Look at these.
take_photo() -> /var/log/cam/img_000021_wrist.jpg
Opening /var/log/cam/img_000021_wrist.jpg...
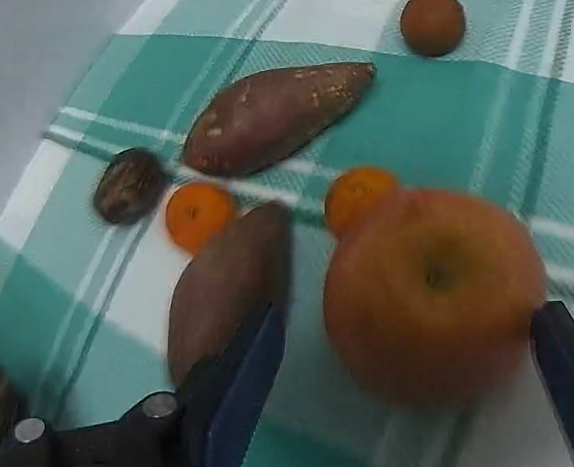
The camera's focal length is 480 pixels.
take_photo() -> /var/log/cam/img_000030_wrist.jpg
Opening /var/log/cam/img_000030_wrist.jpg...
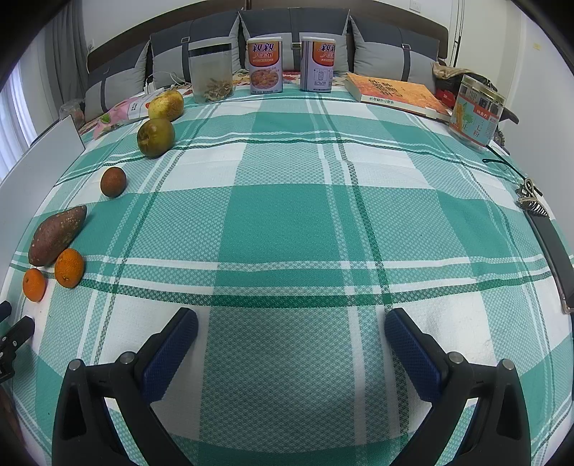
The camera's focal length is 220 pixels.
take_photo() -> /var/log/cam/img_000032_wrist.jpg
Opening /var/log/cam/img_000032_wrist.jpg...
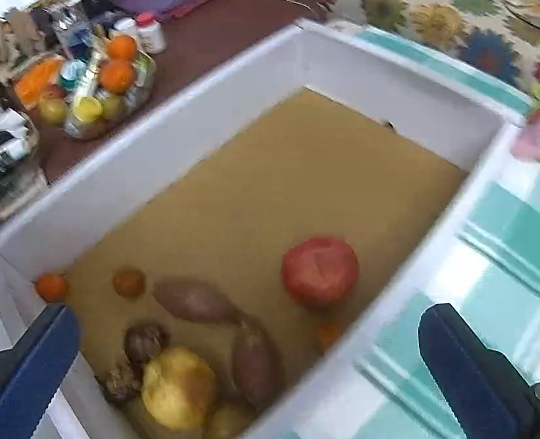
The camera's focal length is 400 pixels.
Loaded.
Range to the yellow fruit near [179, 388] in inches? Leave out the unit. 11.1
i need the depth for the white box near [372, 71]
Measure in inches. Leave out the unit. 17.9
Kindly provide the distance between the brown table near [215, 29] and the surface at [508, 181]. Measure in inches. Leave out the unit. 28.0
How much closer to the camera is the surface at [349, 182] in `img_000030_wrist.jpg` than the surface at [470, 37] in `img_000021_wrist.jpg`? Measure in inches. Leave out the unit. 1.4
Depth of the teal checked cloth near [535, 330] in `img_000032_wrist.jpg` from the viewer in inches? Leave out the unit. 12.6
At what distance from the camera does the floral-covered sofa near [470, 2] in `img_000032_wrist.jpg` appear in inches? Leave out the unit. 32.4
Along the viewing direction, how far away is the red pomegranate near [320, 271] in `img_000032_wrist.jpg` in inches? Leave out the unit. 13.0
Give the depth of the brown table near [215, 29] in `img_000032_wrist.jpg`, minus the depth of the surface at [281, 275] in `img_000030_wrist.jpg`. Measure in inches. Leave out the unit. 28.5
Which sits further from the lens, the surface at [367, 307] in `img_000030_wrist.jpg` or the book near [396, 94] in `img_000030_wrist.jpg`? book near [396, 94] in `img_000030_wrist.jpg`
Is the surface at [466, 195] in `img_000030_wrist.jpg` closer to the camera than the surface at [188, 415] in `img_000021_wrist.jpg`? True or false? False.
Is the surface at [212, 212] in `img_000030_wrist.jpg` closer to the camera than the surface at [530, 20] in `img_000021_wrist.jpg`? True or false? True.
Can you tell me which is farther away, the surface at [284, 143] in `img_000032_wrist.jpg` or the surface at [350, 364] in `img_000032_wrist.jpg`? surface at [284, 143] in `img_000032_wrist.jpg`
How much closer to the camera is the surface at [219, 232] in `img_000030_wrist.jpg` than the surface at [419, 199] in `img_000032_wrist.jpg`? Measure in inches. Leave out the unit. 10.9
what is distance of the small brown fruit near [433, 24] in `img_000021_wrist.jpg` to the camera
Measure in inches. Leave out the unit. 7.6
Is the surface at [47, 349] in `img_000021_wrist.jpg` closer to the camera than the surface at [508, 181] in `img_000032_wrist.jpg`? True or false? True.
